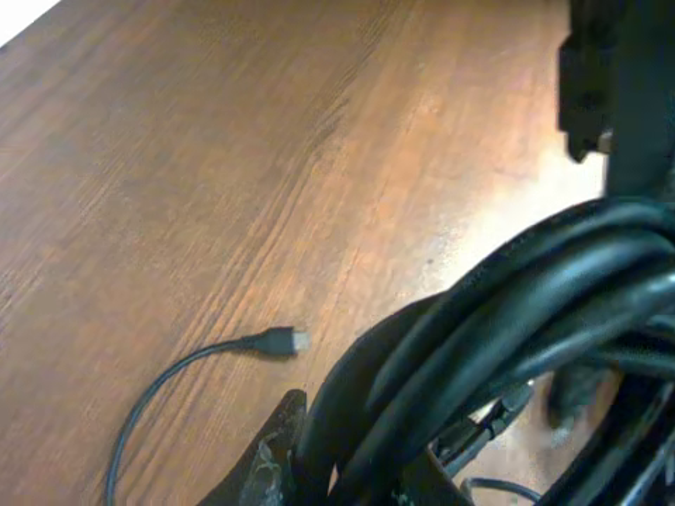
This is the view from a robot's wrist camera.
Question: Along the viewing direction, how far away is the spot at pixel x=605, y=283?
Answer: 0.064 m.

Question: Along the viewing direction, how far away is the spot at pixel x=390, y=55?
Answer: 0.567 m.

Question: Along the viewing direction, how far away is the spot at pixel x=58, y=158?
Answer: 0.460 m.

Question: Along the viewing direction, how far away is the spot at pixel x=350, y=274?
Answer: 0.396 m.

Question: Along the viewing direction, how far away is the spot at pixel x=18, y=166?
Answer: 0.454 m.

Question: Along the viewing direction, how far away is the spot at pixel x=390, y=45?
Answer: 0.577 m.

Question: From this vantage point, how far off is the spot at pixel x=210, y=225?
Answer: 0.420 m.

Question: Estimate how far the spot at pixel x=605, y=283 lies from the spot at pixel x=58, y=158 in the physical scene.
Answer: 0.517 m.

